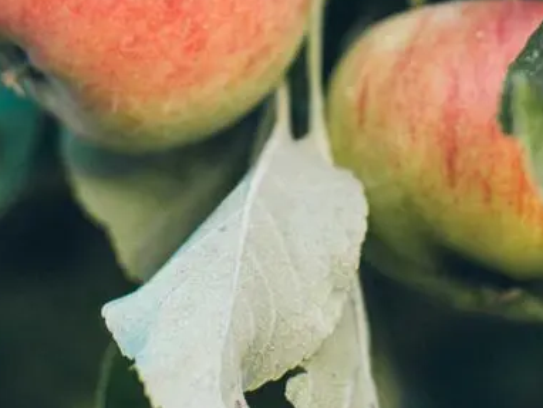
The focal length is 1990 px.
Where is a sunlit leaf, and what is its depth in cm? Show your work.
Position in the image: (246, 290)
Opposite edges: (157, 407), (340, 168)
Size in the image = √((340 − 157)² + (407 − 168)²) = 301 px
True size ≈ 4.8 cm
Depth = focal length × true size ÷ size in the image = 1990 × 4.8 ÷ 301 = 31.7 cm
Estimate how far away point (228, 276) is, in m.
0.32
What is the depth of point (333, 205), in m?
0.33
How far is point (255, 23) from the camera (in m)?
0.33
